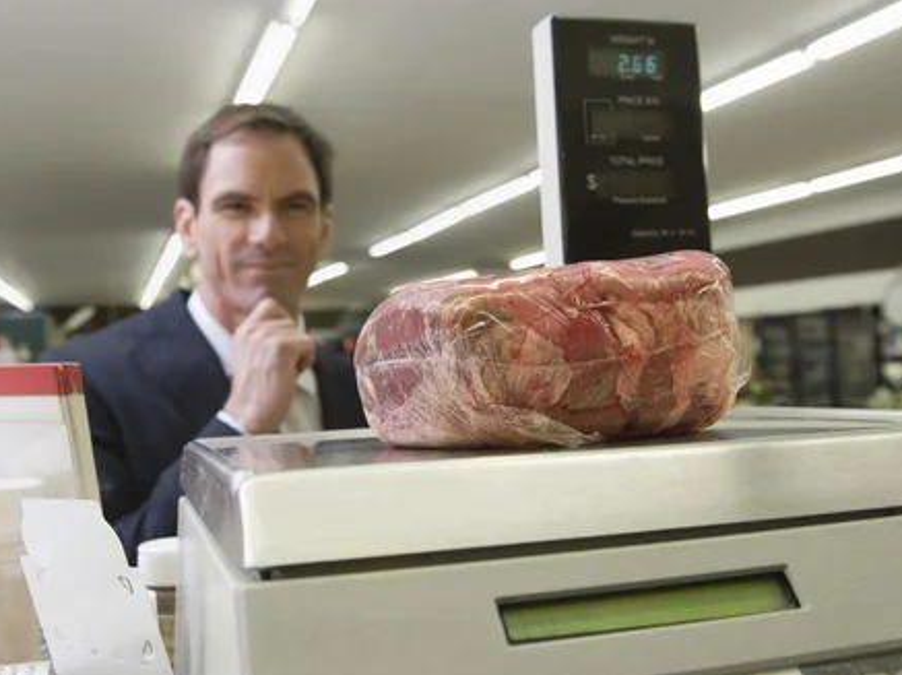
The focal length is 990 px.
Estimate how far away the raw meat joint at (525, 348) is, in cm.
49.3
